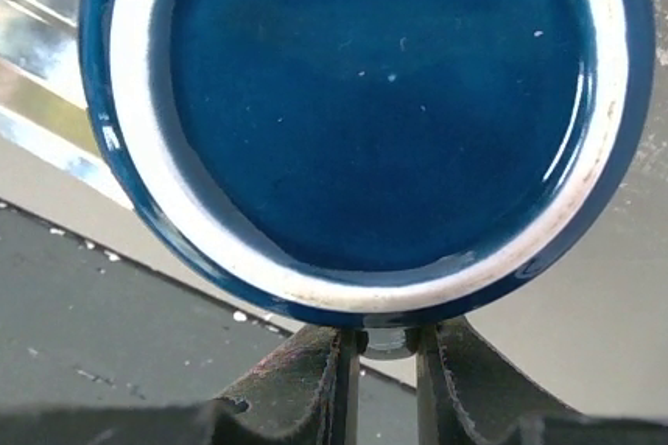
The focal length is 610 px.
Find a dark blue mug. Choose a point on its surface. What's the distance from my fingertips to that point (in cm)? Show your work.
Where the fingertips would meet: at (394, 288), depth ≈ 14.9 cm
Dark blue mug: at (369, 44), depth ≈ 8.6 cm
Forward = object depth - fingertip depth = 8.6 - 14.9 = -6.3 cm
Right of the fingertips ≈ -0.2 cm
Down from the fingertips ≈ -4.3 cm
Total distance = √(forward² + right² + down²) = √((-6.3)² + (-0.2)² + (-4.3)²) = 7.6 cm
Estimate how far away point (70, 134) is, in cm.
20.4
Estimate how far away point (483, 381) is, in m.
0.085
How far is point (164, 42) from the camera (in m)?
0.085
